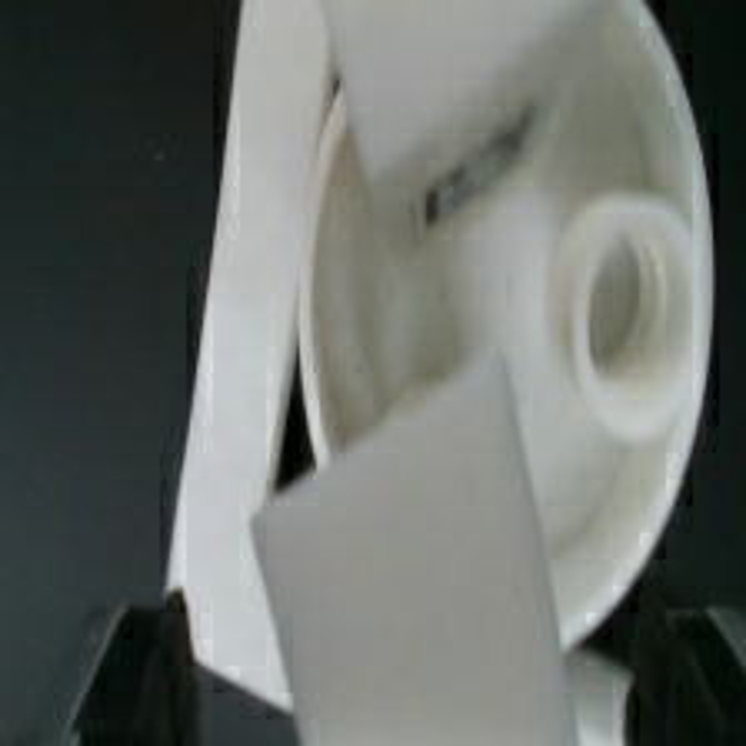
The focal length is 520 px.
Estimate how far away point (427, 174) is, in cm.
8.1
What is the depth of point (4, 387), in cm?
16.3
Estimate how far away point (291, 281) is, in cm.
13.3
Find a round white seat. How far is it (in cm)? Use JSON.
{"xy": [501, 234], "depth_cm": 15.1}
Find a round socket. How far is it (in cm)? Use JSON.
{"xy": [634, 318], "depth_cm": 15.3}
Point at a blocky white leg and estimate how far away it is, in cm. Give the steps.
Pixel: (417, 567)
Opposite edges: (269, 599), (540, 545)
Size in pixels = √((540 − 269)² + (599 − 545)²) = 276 px
Real size ≈ 3.7 cm
Depth = focal length × real size ÷ size in pixels = 520 × 3.7 ÷ 276 = 7.0 cm
